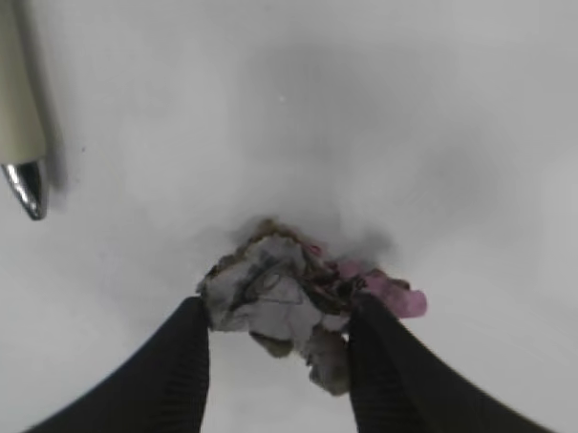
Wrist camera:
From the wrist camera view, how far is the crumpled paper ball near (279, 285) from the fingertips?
Roughly 0.5 inches.
